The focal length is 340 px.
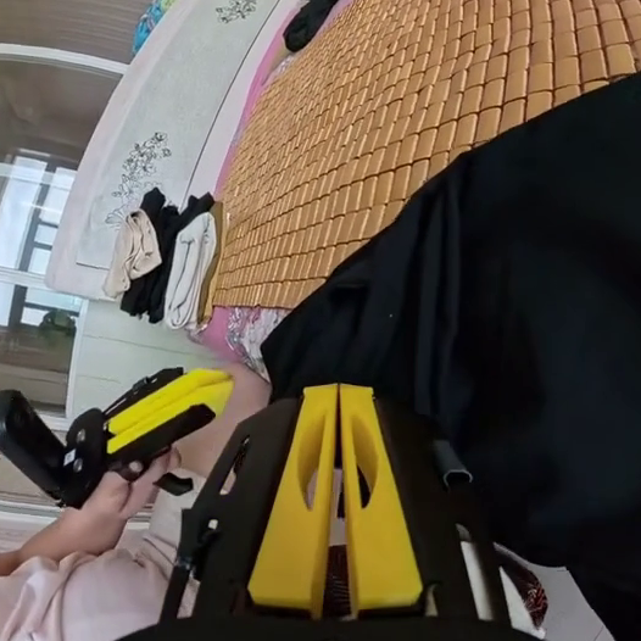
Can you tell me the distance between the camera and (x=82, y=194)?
3.430ft

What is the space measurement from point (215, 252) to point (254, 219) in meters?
0.212

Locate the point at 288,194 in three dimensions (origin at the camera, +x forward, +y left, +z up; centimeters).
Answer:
(55.2, 5.3, 20.7)

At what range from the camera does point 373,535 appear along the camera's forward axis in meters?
0.062

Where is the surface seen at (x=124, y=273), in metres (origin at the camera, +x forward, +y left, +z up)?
(0.772, 0.474, 0.129)

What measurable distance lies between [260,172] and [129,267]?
38.0 cm

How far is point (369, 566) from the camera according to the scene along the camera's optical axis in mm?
55

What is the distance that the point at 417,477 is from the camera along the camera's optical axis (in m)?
0.076

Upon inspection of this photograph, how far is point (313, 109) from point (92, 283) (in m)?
0.949

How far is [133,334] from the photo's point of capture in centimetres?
125.6

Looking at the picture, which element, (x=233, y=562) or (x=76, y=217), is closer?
(x=233, y=562)

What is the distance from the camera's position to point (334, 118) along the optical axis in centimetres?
50.2

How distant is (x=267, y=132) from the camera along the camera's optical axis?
851mm

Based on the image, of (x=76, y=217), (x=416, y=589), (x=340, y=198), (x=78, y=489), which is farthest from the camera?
(x=76, y=217)

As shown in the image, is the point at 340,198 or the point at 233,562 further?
the point at 340,198

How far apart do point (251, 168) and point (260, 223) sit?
1.042ft

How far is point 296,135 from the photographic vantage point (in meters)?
0.624

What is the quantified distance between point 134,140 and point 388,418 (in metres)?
1.422

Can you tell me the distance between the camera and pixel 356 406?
0.348ft

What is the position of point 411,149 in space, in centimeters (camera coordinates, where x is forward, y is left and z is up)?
(31.2, -8.5, 16.9)

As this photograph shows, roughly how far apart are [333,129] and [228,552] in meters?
0.549

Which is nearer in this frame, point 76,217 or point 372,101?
point 372,101

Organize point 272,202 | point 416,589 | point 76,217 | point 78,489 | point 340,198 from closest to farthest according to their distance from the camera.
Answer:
point 416,589 → point 78,489 → point 340,198 → point 272,202 → point 76,217
